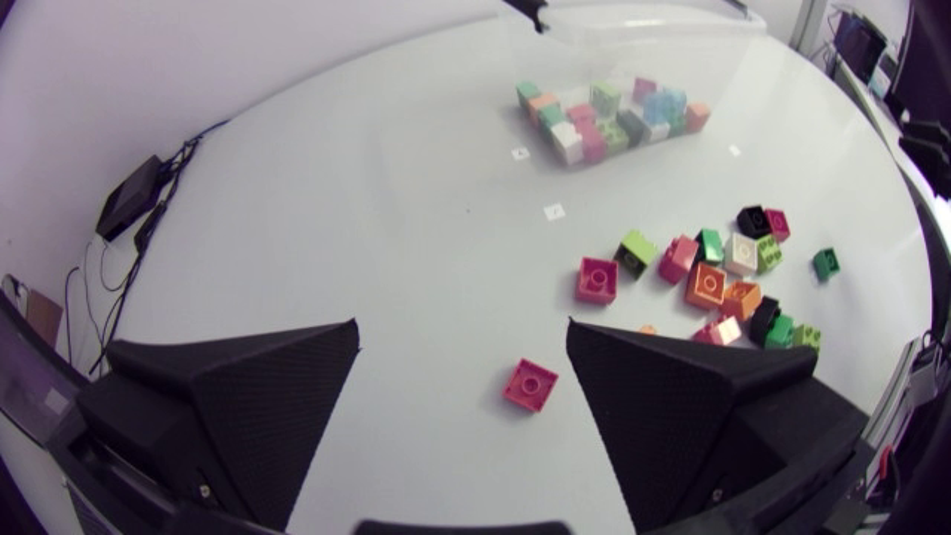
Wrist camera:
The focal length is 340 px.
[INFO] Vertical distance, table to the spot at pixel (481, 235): 0.000 m.
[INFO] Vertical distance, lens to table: 0.275 m.
